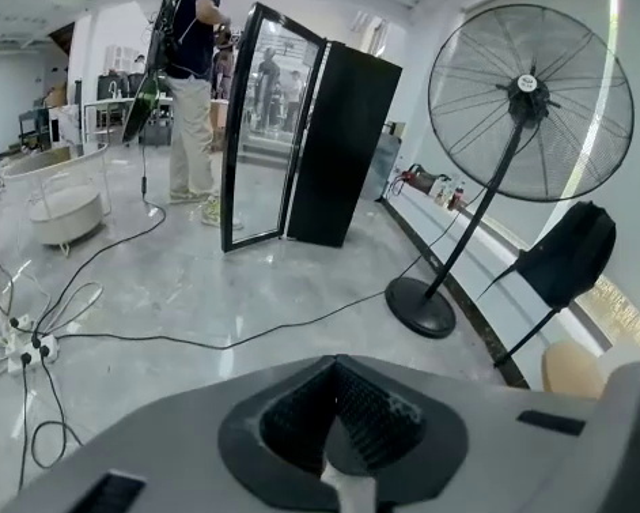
Query: which one is more distant the surface at (402, 165) or the surface at (387, 290)
Result: The surface at (402, 165)
Query: which one is more distant the surface at (166, 157) or the surface at (269, 128)
Result: The surface at (166, 157)
Query: which one is more distant the surface at (186, 207) or the surface at (193, 155)
Result: The surface at (186, 207)
Query: distance camera the surface at (347, 121)
A rough figure will do.
Result: 86 centimeters
Query: Calculate the distance from the surface at (347, 121) to the surface at (402, 165). A rough figure will do.
Result: 149 centimeters
